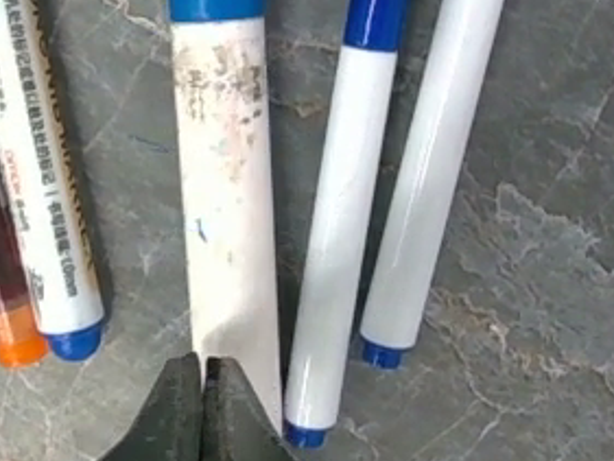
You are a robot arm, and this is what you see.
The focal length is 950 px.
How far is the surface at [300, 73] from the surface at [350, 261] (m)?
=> 0.032 m
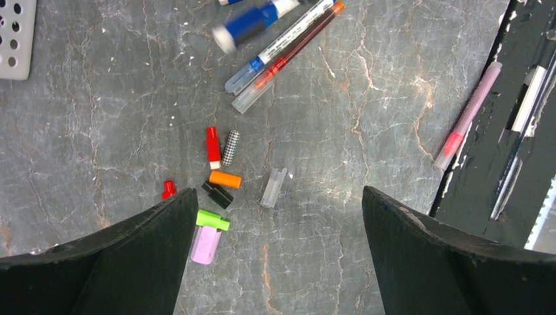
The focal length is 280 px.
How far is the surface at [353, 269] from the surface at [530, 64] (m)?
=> 0.286 m
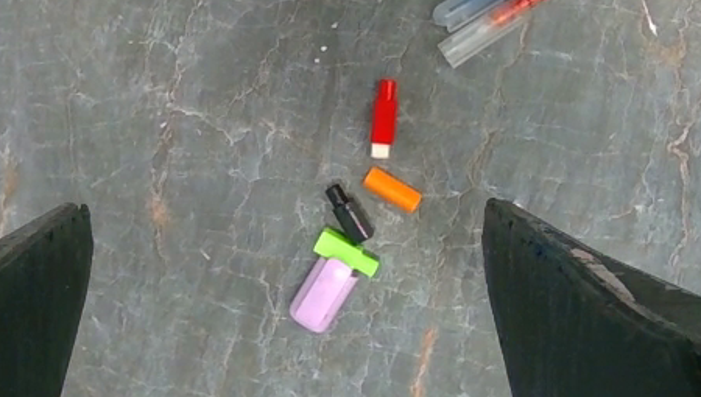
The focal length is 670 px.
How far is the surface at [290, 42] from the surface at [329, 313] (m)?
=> 0.148 m
